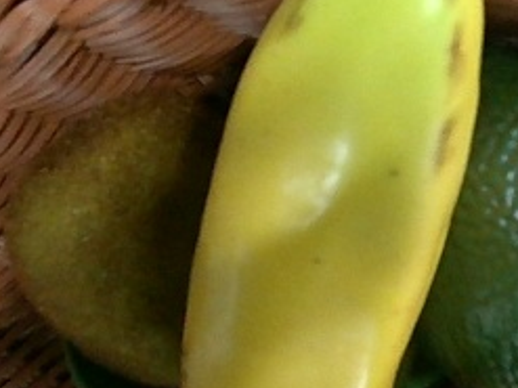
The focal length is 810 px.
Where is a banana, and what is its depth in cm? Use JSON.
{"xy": [351, 118], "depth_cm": 10.4}
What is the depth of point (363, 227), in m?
0.11
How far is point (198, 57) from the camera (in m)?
0.16
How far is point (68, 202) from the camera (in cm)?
15.5
